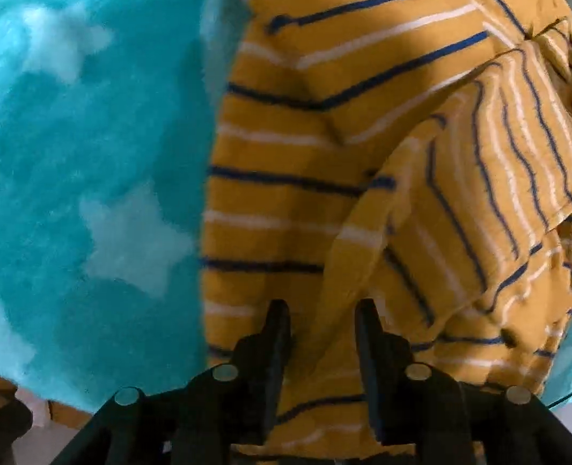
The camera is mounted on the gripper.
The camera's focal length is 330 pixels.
point 119,400 distance from lens:
6.8 cm
point 119,400 ↔ point 273,338 distance:
5.1 cm
range to point 183,195:
14.0 cm
point 273,338 depth (from camera):
10.1 cm
depth gap point 547,37 vs point 246,258:
3.9 cm
point 563,201 distance to camera:
18.5 cm
